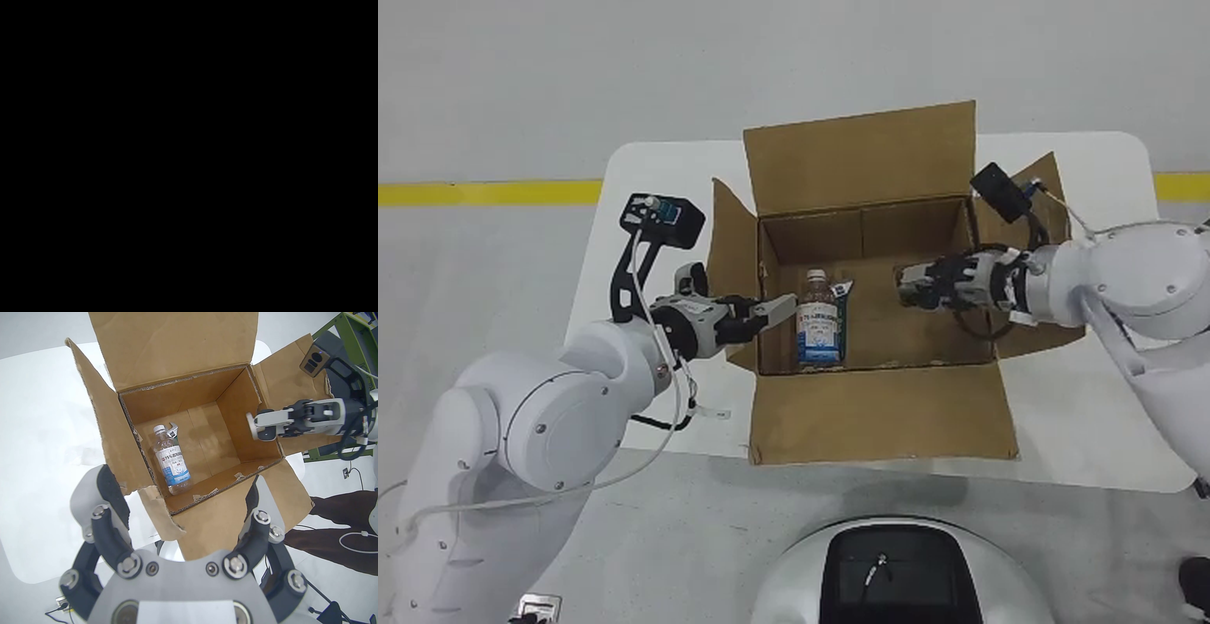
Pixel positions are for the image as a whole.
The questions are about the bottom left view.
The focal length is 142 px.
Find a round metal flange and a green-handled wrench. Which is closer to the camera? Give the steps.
Round metal flange: at (252, 426), depth ≈ 25.5 cm
Green-handled wrench: at (172, 429), depth ≈ 41.2 cm
Depths: 25.5 < 41.2
Answer: round metal flange
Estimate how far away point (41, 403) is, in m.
0.332
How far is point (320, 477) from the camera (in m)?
1.490
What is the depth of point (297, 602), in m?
0.053
